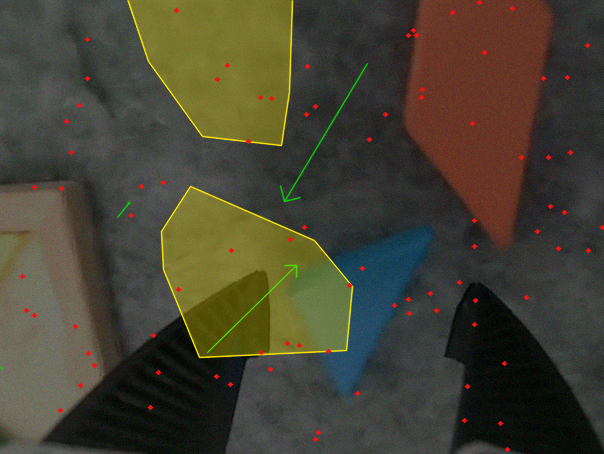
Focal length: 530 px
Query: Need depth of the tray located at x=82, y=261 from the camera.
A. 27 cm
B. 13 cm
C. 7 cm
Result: B
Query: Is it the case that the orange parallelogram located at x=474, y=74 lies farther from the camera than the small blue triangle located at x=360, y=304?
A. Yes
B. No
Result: B
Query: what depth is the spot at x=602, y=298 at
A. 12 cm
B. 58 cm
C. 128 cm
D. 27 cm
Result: A
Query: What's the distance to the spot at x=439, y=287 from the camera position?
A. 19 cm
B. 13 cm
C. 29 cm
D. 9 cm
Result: B
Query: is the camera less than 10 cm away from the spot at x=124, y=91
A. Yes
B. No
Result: B
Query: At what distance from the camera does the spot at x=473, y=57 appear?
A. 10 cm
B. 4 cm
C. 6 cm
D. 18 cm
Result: A
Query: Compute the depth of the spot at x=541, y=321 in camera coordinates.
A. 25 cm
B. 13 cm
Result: B
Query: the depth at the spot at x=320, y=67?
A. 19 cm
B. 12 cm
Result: B
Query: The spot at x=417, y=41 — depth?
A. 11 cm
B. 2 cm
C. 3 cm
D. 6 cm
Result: A
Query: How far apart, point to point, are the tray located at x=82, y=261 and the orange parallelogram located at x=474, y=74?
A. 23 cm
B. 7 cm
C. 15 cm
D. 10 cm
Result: D
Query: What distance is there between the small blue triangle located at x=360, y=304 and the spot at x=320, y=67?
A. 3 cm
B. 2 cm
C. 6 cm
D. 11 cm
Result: C
